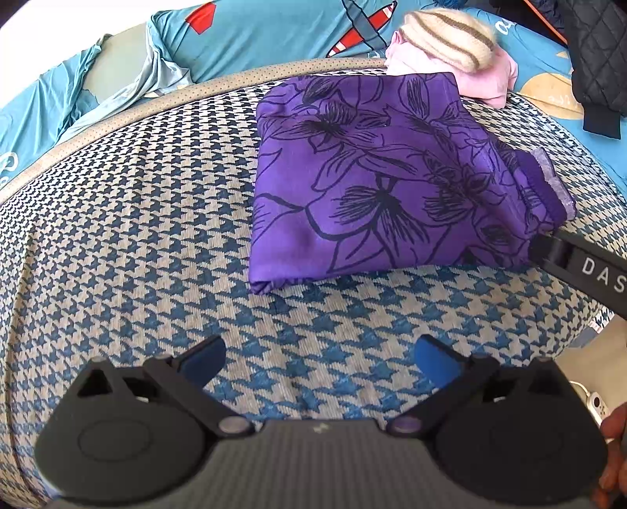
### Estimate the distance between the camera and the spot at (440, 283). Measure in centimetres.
The spot at (440, 283) has a depth from the camera of 20.2 centimeters.

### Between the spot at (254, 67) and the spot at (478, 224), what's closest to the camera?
Of the spot at (254, 67) and the spot at (478, 224), nearest the camera position is the spot at (478, 224).

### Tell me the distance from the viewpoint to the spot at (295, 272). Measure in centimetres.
The camera's distance to the spot at (295, 272) comes out to 17.9 centimeters.

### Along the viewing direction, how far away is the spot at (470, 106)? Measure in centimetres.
The camera's distance to the spot at (470, 106) comes out to 35.9 centimeters.

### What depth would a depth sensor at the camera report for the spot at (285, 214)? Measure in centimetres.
The spot at (285, 214) appears at a camera distance of 19.7 centimeters.

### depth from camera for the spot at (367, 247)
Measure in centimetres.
By my estimate, the spot at (367, 247) is 17.8 centimeters from the camera.

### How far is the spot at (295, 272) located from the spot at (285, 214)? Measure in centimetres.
The actual distance between the spot at (295, 272) and the spot at (285, 214) is close to 4.4 centimeters.

